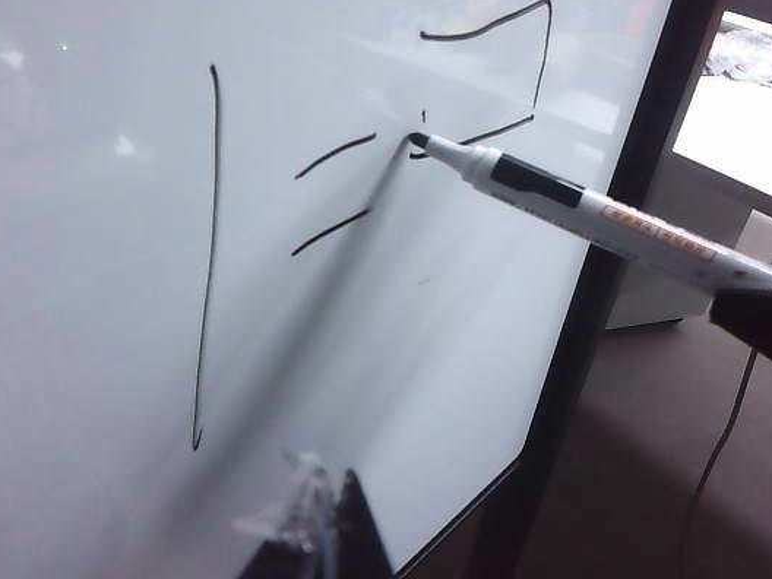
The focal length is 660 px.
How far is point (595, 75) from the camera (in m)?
0.313
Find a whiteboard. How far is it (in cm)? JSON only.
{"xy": [388, 348], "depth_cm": 28.3}
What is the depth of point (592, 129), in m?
0.339
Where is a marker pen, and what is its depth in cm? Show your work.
Pixel: (589, 214)
Edges: (409, 139), (768, 290)
Size in pixels = √((768 − 409)² + (290 − 139)²) = 389 px
Physical size ≈ 11.8 cm
Distance from the camera = focal length × physical size ÷ size in pixels = 660 × 11.8 ÷ 389 = 20.0 cm
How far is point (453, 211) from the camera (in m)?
0.271
